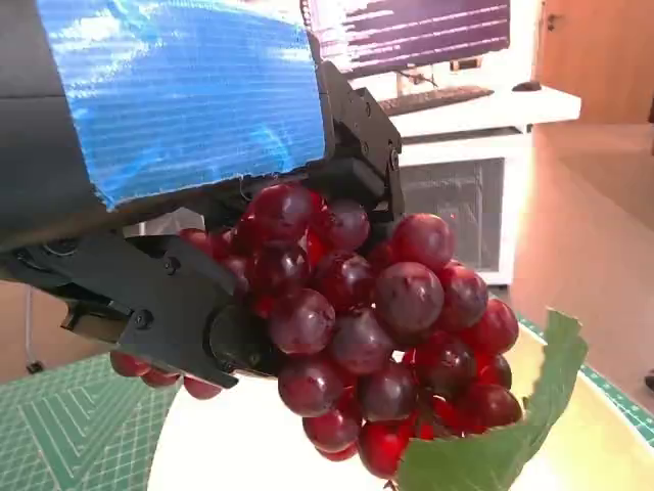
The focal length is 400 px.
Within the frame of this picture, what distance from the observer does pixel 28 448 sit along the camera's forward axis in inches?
11.99

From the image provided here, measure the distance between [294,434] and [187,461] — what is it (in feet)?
0.249

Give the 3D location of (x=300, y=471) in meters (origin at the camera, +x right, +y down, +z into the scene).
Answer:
(-0.015, 0.138, 0.247)

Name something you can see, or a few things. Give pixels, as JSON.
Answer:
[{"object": "green leaf", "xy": [502, 439]}]

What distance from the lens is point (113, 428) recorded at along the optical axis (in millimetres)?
312

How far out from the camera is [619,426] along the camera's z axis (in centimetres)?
20.0

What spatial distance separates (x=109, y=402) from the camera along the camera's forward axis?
340 millimetres

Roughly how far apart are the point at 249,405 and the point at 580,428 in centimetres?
19.6

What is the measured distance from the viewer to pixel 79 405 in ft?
1.118

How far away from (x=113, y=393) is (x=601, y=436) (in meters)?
0.361

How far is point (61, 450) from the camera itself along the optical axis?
0.298 meters

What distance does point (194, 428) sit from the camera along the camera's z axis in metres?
0.232

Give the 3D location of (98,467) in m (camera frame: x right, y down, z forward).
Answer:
(-0.160, 0.155, 0.279)

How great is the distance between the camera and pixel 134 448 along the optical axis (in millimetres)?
291
